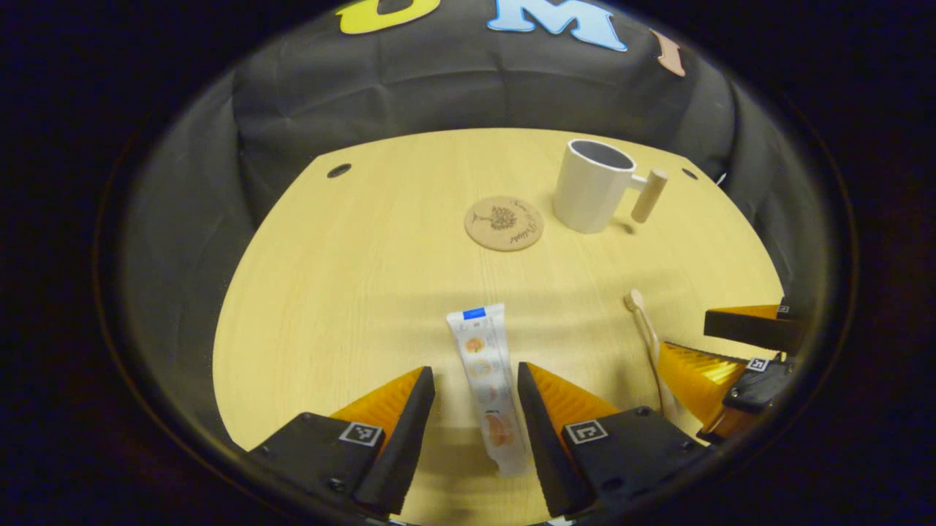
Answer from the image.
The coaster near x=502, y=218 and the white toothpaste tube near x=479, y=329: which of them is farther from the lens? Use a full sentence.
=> When the coaster near x=502, y=218 and the white toothpaste tube near x=479, y=329 are compared by camera distance, the farther is the coaster.
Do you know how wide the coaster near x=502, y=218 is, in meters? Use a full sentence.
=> To fit around the coaster near x=502, y=218, the fingers should spread 0.097 meters.
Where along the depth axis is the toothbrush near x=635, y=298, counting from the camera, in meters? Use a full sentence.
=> The range from the camera to the toothbrush near x=635, y=298 is 0.188 meters.
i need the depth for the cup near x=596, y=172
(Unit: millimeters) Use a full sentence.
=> From the viewpoint of this photo, the cup near x=596, y=172 is 193 millimeters away.
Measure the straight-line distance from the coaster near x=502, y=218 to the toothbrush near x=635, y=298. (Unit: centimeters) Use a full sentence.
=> A string stretched from the coaster near x=502, y=218 to the toothbrush near x=635, y=298 would measure 18.7 centimeters.
